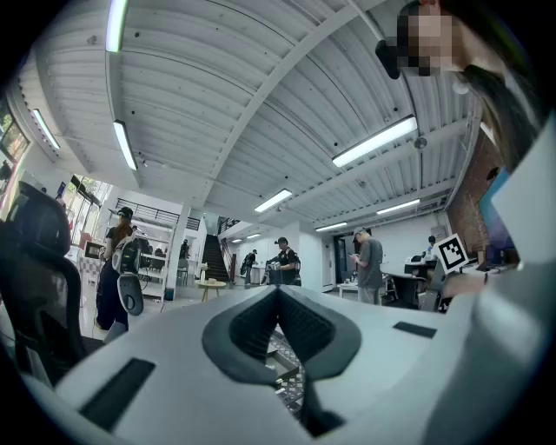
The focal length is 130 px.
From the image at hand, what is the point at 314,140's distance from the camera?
175.2cm

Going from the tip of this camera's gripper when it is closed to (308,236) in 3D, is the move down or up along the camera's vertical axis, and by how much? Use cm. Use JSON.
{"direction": "down", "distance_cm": 52.1}

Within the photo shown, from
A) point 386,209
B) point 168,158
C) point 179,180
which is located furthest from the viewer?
point 386,209

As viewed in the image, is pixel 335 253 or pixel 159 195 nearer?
pixel 159 195

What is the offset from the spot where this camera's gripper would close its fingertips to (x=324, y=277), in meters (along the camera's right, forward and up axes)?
(1.936, 4.817, -2.235)

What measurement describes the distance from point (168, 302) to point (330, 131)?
178.72 inches

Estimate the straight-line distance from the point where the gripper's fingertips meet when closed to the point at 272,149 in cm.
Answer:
224.8

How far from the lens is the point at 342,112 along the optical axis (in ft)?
4.252

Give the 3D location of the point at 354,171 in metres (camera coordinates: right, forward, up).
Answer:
(1.475, 2.175, 0.946)

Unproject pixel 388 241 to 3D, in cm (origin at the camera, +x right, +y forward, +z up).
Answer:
(440.2, 420.8, -77.1)

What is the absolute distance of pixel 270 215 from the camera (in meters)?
4.097

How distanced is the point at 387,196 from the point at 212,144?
4.317 metres

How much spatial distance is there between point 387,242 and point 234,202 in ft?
19.006

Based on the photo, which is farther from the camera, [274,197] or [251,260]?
[251,260]

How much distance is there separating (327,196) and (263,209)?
1707 millimetres

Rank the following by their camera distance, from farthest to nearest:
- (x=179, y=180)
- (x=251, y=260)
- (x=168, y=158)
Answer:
(x=251, y=260) → (x=179, y=180) → (x=168, y=158)

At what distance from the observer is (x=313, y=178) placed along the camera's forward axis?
262.2cm

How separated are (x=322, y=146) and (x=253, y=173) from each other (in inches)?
55.59

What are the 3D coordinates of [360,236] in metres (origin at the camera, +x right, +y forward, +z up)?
(1.124, 1.590, -0.206)

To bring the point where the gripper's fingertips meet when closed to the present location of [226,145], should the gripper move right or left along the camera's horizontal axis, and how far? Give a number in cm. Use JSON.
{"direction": "left", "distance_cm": 74.2}

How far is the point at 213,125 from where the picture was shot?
1519 millimetres

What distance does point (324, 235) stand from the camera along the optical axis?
17.791 ft

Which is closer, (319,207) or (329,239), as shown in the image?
(319,207)

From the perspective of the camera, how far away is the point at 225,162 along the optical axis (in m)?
2.262

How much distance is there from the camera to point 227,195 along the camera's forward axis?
3.366 metres

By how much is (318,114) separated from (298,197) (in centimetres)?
203.0

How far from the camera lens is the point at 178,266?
3.246 metres
